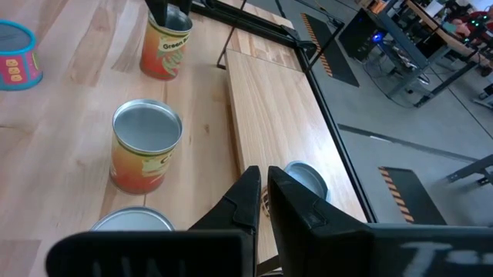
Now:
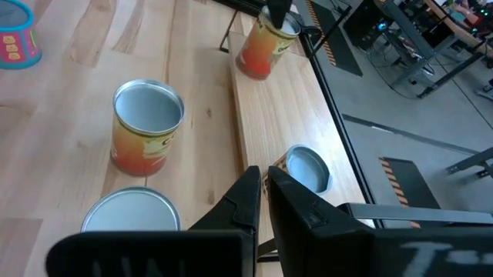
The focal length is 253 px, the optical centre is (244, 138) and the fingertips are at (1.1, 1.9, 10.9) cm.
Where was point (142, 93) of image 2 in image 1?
[140, 113]
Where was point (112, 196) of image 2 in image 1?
[112, 216]
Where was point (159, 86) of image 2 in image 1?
[157, 105]
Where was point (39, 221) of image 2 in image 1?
[38, 242]
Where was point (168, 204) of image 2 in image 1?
[166, 223]
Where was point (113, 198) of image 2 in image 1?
[113, 218]
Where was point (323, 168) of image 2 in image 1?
[321, 183]
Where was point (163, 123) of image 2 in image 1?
[162, 141]
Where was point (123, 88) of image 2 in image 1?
[123, 108]
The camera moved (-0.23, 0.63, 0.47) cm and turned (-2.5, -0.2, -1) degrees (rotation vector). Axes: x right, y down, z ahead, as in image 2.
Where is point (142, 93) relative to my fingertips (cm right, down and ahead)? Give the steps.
In image 1: (140, 113)
Lens distortion: small
With the camera's turn undone = (140, 113) rotated by (2.5, 0.2, 1) degrees = (141, 100)
Shift in y = 100 - 93 = 7 px, too small to triangulate
Depth by eye ≈ 25.8 cm
Right of the camera = (x - centre x) · depth / focal length = (142 - 244) · 25.8 / 253 = -10.4 cm
Down from the camera = (y - centre y) · depth / focal length = (93 - 138) · 25.8 / 253 = -4.6 cm
Offset = (right, down, depth) - fingertips = (-10.4, -4.6, 25.8) - (1.1, 1.9, 10.9) = (-11.5, -6.5, 14.9) cm
If I closed now, would that point be between the fingertips? no
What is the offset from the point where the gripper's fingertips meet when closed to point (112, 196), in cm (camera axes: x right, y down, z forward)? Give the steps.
In image 1: (112, 216)
Lens distortion: small
With the camera's turn undone = (112, 216) rotated by (2.5, 0.2, 1) degrees = (113, 202)
Shift in y = 202 - 196 = 6 px, too small to triangulate
Depth by eye ≈ 19.2 cm
Right of the camera = (x - centre x) · depth / focal length = (112 - 244) · 19.2 / 253 = -10.0 cm
Down from the camera = (y - centre y) · depth / focal length = (196 - 138) · 19.2 / 253 = 4.4 cm
Offset = (right, down, depth) - fingertips = (-10.0, 4.4, 19.2) - (1.1, 1.9, 10.9) = (-11.1, 2.5, 8.3) cm
If I closed now, would that point be between the fingertips? no
